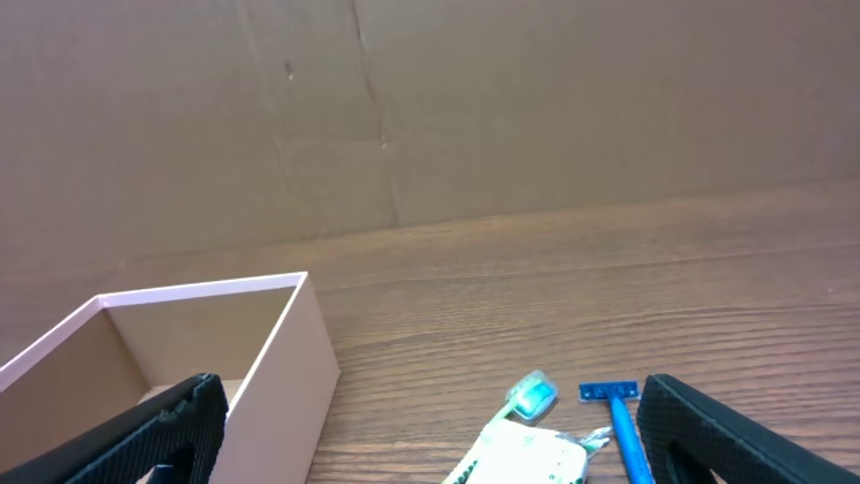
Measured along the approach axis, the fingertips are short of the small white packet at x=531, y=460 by eleven centimetres.
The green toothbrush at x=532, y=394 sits twenty-four centimetres from the gripper's fingertips.
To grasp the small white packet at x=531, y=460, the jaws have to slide right.
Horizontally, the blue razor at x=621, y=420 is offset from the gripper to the right.
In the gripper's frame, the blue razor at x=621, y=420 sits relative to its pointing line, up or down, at fifteen centimetres down.
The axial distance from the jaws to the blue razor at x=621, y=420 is fourteen centimetres.
